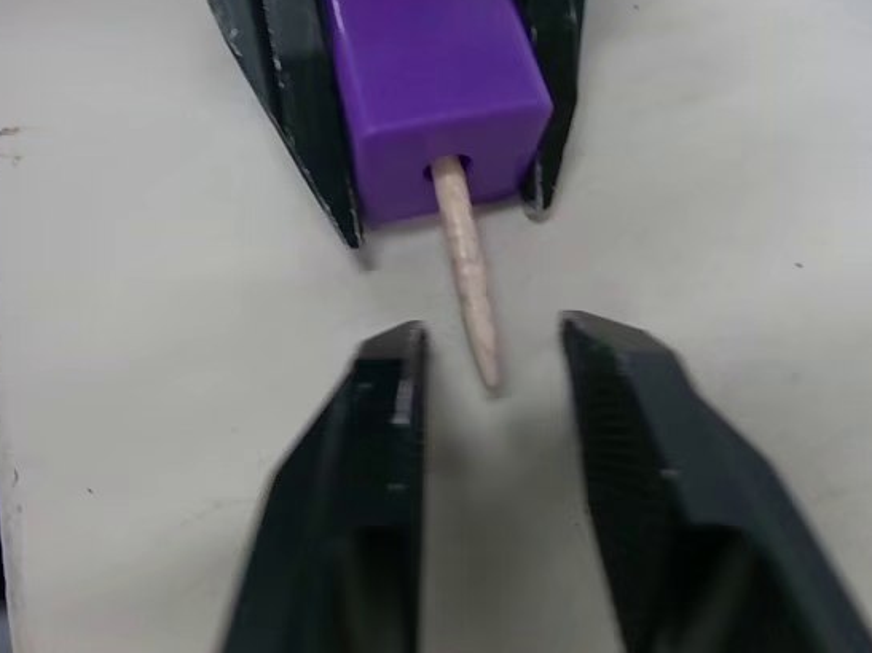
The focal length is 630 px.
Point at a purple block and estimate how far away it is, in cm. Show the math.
Pixel: (437, 66)
Edge pixels: (343, 99), (536, 63)
Size in pixels = √((536 − 343)² + (99 − 63)²) = 196 px
Physical size ≈ 2.9 cm
Depth = focal length × physical size / size in pixels = 630 × 2.9 / 196 = 9.3 cm
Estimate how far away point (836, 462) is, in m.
0.096
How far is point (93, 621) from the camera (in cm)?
9.2
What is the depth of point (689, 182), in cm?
11.1
